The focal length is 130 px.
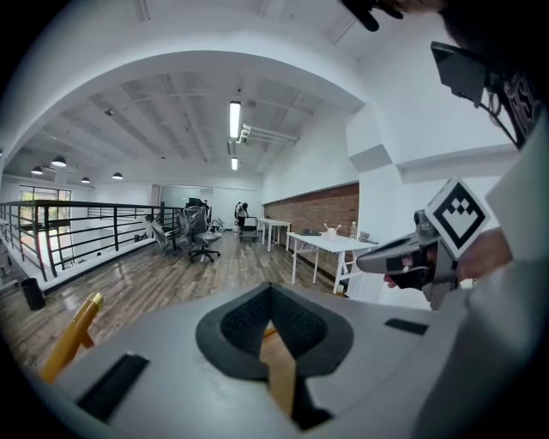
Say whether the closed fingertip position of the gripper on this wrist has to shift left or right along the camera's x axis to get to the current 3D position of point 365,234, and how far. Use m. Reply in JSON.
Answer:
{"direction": "right", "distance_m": 0.884}

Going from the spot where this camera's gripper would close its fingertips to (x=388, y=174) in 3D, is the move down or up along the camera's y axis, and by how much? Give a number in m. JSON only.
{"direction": "up", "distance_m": 0.469}

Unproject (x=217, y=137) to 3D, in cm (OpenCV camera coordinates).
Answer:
(-189.2, -278.4, 374.9)

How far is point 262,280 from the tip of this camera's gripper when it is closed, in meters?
1.87

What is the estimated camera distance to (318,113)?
6.447ft

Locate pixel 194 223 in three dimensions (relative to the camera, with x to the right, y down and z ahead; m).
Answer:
(-1.555, 0.072, 2.315)

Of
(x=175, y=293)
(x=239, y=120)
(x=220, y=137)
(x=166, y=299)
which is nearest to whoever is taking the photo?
(x=166, y=299)

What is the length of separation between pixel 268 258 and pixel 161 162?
20.675 ft

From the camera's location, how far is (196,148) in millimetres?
4138

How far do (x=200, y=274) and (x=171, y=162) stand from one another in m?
5.74

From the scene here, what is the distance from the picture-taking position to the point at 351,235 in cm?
123.4

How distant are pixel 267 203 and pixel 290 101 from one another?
13.054 ft

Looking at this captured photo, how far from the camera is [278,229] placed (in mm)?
4294

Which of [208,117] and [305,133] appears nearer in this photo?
[305,133]

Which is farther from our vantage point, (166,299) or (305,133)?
(305,133)

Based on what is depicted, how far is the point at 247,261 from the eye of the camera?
97.77 inches

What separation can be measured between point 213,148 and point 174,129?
166.5 cm

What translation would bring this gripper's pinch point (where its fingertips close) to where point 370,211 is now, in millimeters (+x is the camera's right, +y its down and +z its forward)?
(958, -137, 1007)

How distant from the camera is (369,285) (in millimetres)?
1025

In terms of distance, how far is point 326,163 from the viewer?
1853 millimetres

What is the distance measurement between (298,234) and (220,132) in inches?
158.64

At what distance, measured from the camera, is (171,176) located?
474.9cm

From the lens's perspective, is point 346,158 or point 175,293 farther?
point 346,158

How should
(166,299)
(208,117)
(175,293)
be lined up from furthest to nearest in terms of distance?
(208,117), (175,293), (166,299)

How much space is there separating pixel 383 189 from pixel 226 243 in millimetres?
3703

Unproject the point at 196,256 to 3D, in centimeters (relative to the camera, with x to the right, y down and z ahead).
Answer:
(-158.4, 76.1, 236.8)

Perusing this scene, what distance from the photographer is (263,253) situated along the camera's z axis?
10.126 ft
